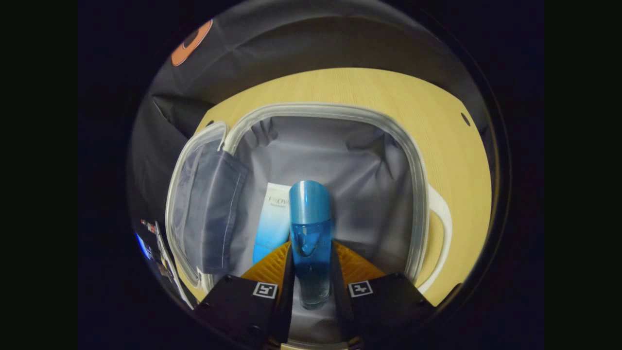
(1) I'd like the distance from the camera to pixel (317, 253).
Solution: Around 124 mm.
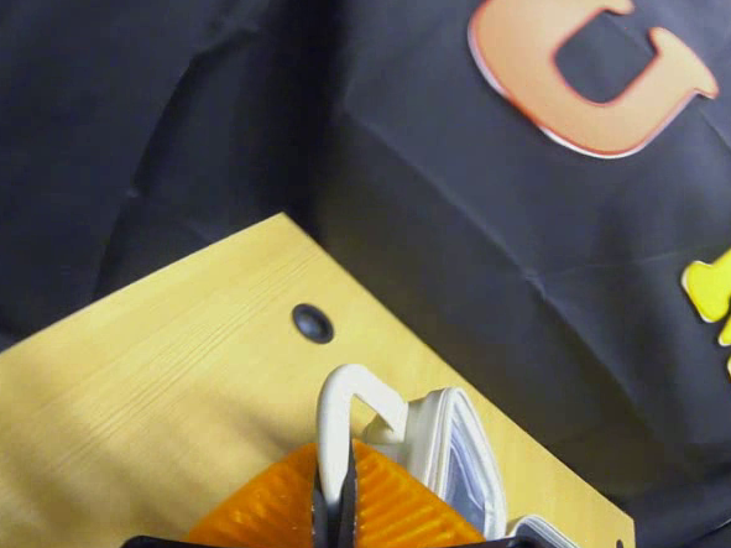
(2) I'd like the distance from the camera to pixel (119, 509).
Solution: Around 129 mm.
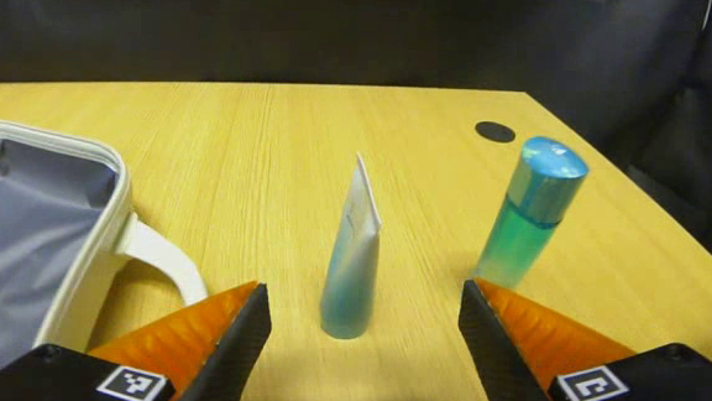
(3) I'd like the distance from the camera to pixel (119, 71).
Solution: Around 433 mm.
